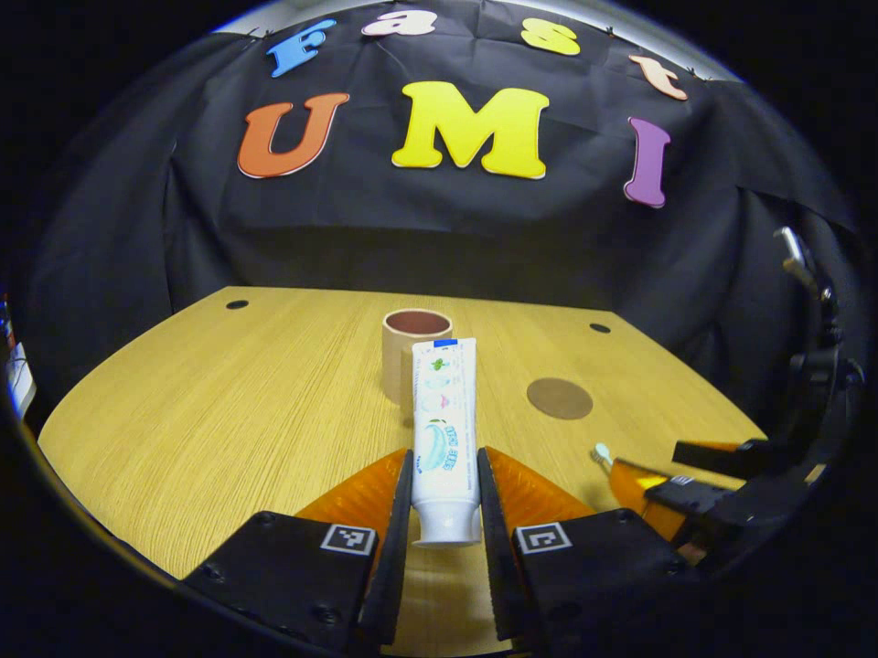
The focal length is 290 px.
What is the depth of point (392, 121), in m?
0.464
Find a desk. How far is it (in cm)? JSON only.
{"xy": [231, 403], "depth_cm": 25.6}
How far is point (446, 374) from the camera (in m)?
0.158
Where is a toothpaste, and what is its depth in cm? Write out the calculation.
Pixel: (444, 420)
Edges: (413, 441), (476, 441)
Apparent size = 476 − 413 = 63 px
Real size ≈ 3.0 cm
Depth = focal length × real size ÷ apparent size = 290 × 3.0 ÷ 63 = 13.8 cm
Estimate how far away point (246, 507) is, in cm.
15.1
